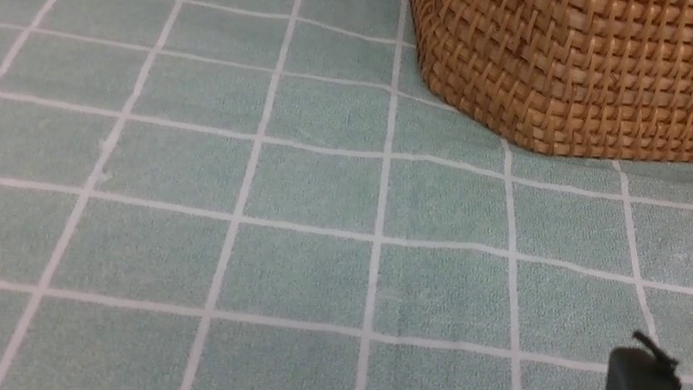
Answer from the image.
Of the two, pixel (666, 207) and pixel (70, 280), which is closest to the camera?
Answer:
pixel (70, 280)
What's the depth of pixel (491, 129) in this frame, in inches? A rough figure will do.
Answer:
12 in
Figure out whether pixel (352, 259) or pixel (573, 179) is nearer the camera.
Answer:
pixel (352, 259)
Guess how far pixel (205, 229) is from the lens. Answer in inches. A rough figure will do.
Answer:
10 in
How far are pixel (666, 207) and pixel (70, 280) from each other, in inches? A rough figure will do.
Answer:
9 in
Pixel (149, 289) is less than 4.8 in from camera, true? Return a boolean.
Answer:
false
